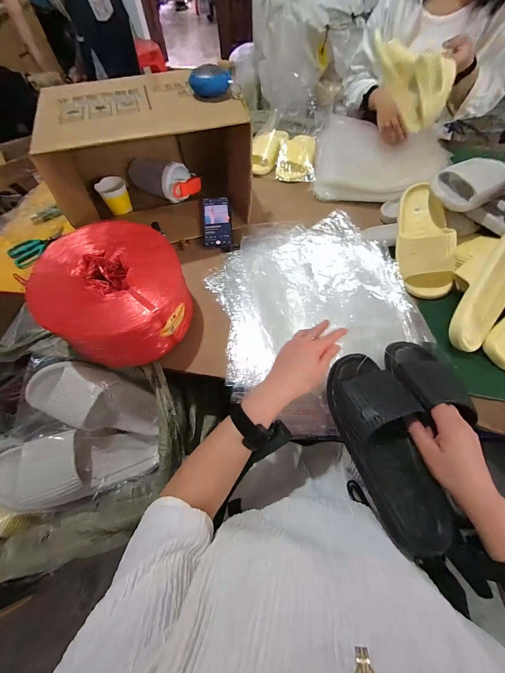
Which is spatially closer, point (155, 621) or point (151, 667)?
point (151, 667)

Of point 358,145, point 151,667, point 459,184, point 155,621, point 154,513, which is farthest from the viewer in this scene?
point 358,145

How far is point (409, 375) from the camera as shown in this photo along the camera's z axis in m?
0.424

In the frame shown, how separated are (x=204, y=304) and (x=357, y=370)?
13.33 inches

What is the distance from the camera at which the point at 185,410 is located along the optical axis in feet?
1.825

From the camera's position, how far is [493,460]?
1125 mm

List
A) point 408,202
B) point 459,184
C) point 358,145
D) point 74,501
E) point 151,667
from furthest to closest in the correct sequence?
point 358,145, point 408,202, point 459,184, point 74,501, point 151,667

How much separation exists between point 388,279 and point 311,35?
7.314 ft

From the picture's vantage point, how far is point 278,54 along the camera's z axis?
6.140 feet

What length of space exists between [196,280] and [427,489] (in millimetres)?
550

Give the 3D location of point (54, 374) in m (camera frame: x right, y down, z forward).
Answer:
(-0.371, 0.071, 0.496)

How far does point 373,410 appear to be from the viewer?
37.1cm

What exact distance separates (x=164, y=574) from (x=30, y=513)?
0.349m

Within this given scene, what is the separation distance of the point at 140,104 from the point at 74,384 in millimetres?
572

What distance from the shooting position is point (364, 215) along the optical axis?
74.7cm

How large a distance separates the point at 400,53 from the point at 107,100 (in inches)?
27.35

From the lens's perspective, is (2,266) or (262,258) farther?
(2,266)

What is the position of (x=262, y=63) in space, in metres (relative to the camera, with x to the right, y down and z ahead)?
(0.077, -2.091, 2.028)

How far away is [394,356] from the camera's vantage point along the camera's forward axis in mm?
455

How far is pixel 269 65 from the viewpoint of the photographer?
1.954 m

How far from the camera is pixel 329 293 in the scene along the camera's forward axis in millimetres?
559

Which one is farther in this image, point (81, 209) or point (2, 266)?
point (2, 266)

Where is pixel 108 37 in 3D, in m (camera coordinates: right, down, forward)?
(-0.897, -1.860, 1.649)
